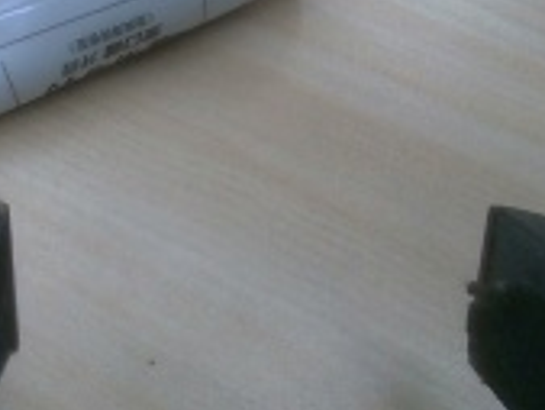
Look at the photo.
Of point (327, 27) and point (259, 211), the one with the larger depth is point (327, 27).
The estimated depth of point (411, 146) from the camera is 15cm.
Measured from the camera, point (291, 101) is 16cm away.
